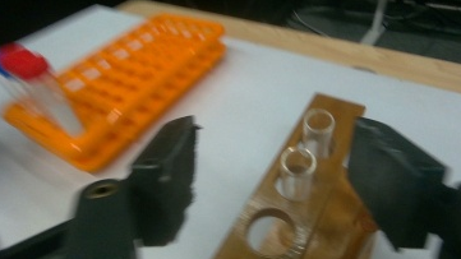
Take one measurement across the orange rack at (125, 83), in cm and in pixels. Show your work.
Actual size ≈ 23.6 cm
Edge pixels: (40, 145), (223, 32)
Size in pixels = √((223 - 40)² + (145 - 32)²) = 215 px
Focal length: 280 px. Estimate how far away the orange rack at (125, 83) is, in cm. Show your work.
Depth = focal length · actual size / size in pixels = 280 · 23.6 / 215 = 30.7 cm
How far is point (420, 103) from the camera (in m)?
0.30
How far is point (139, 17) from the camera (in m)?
0.53
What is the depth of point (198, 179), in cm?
25.5
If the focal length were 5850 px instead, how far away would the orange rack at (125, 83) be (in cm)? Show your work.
Depth = focal length · actual size / size in pixels = 5850 · 23.6 / 215 = 642.1 cm
